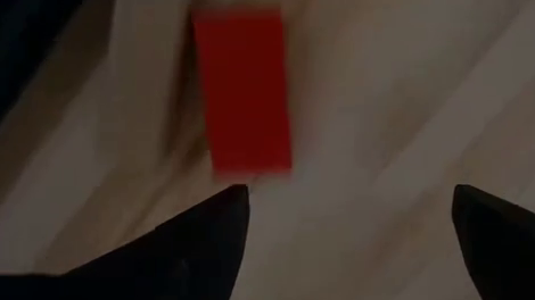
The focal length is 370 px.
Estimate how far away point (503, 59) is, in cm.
15.1
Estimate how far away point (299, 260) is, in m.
0.167
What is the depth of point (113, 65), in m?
0.129
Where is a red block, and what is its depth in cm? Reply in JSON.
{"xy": [244, 91], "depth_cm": 13.1}
